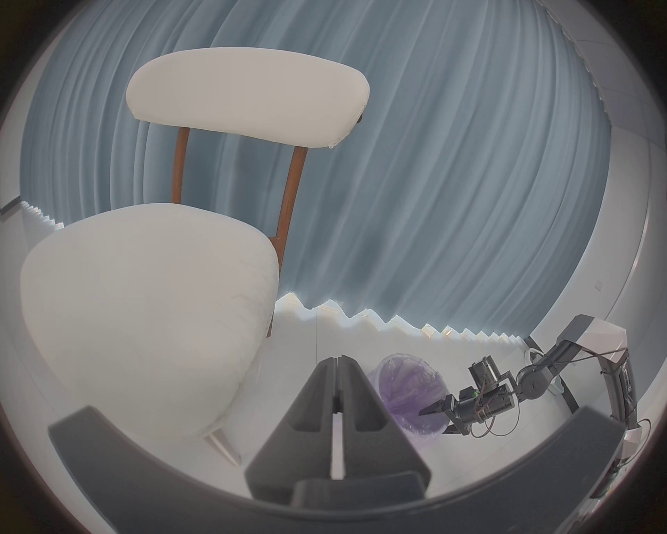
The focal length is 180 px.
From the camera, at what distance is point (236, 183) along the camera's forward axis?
0.493 metres

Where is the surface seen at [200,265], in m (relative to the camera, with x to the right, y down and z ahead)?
(-0.160, -0.002, 0.186)

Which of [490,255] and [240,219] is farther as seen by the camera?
[490,255]

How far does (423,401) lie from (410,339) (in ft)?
1.717

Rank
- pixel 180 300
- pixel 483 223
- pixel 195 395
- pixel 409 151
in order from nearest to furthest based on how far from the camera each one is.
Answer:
pixel 195 395 → pixel 180 300 → pixel 409 151 → pixel 483 223

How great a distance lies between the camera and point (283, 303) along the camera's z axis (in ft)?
2.618

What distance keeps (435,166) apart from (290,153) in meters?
0.489

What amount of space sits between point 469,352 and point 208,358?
1365 millimetres

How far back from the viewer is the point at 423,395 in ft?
1.309

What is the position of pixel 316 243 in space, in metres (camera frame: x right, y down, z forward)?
(-0.065, -0.090, 0.683)

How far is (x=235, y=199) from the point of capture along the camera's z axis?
1.713 ft

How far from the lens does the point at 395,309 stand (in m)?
0.852

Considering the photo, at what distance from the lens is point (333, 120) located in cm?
22.1

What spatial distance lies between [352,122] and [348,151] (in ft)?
1.081

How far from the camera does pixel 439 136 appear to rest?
459mm

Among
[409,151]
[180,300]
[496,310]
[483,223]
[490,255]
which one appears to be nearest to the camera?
[180,300]

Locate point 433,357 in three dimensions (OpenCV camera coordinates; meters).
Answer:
(0.522, 0.473, 0.812)

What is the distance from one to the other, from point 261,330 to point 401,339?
88.1 cm

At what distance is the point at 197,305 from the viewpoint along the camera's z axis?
142 mm

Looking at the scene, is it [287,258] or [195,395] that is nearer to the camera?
[195,395]

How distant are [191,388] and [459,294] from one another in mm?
1122

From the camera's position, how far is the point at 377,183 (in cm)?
59.2

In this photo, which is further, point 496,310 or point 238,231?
point 496,310
